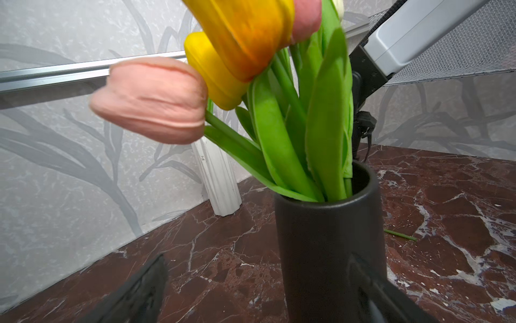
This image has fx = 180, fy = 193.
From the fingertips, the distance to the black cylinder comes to 4.3 centimeters.
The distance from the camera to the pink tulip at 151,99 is 7.4 centimeters.
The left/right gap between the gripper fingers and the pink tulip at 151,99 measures 4.2 centimeters left.
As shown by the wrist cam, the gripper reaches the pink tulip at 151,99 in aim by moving up.
